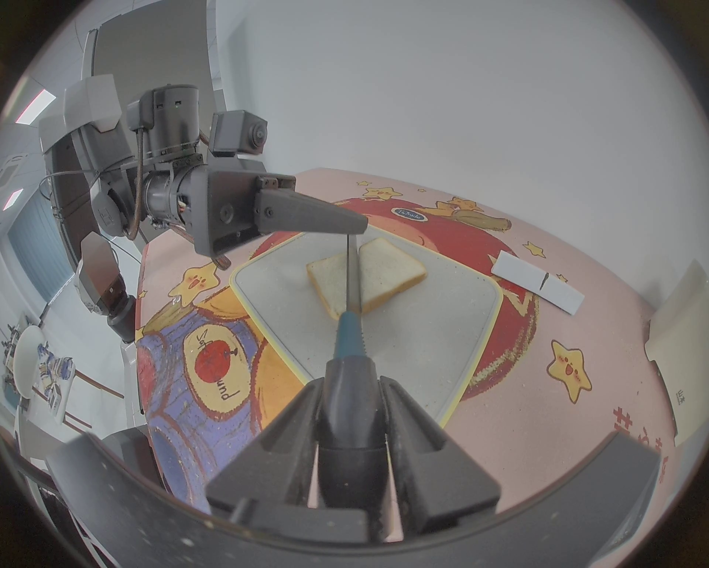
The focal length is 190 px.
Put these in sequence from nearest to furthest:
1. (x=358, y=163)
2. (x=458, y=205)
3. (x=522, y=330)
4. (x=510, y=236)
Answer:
(x=522, y=330)
(x=510, y=236)
(x=458, y=205)
(x=358, y=163)

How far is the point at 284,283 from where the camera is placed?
19.6cm

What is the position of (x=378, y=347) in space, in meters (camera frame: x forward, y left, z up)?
(0.140, -0.018, -0.048)

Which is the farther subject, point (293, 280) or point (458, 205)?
point (458, 205)

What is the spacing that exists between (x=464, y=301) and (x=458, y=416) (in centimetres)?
10.2

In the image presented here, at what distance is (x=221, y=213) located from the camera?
0.303 feet

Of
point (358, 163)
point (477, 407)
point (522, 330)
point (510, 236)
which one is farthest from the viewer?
point (358, 163)

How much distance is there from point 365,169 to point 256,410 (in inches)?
22.69

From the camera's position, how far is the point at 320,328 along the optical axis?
15.5 cm

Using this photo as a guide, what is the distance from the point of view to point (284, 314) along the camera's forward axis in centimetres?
16.7

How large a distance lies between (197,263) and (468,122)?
0.537 m

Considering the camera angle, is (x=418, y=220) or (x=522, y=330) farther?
(x=418, y=220)

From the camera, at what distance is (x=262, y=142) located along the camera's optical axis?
118 mm

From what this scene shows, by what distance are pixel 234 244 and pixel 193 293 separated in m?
0.148

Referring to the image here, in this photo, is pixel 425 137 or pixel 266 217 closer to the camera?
pixel 266 217

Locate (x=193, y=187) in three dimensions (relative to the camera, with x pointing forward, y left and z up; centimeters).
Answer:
(7.6, 8.4, 5.0)

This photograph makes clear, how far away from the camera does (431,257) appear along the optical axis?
0.703 feet

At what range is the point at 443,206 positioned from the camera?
33.2 centimetres

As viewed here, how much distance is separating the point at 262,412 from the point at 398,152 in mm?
533

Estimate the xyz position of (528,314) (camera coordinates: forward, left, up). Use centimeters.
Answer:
(15.2, -17.9, -3.1)

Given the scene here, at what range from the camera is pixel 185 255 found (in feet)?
0.854

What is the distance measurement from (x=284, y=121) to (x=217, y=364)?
0.837 metres

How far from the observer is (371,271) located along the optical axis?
184 millimetres
